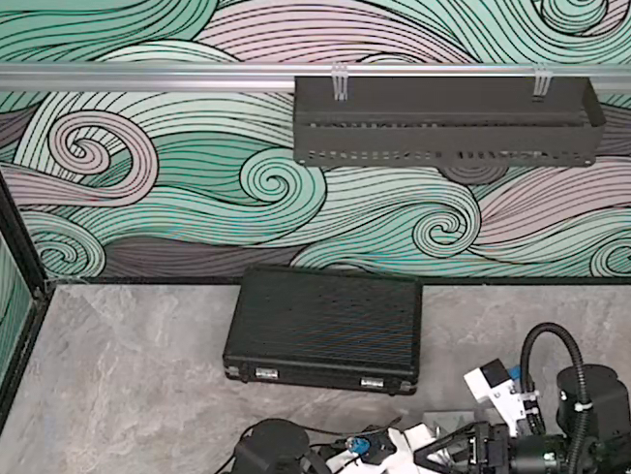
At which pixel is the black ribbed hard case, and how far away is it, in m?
(316, 339), 1.125 m
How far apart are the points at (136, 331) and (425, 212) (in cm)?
52.2
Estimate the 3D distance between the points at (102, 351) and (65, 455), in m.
0.188
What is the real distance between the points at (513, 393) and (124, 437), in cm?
57.5
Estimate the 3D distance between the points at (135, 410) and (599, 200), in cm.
81.6
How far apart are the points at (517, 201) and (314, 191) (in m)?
0.336
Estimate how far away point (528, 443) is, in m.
0.738
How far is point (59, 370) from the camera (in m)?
1.120
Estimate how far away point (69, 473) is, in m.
0.997
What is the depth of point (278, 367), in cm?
106.0
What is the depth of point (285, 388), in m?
1.093
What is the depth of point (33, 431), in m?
1.043
